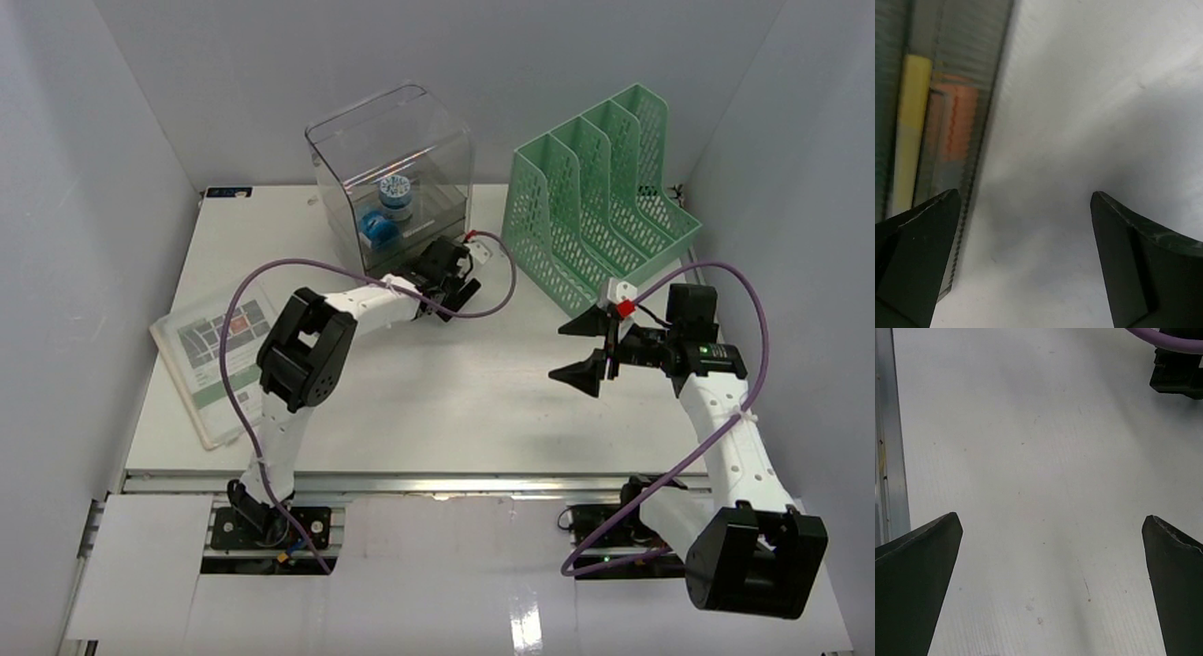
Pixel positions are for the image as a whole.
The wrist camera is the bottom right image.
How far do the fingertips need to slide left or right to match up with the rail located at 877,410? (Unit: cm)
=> Left by 23.4 cm
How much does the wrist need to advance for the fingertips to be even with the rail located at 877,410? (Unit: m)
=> 0.263 m
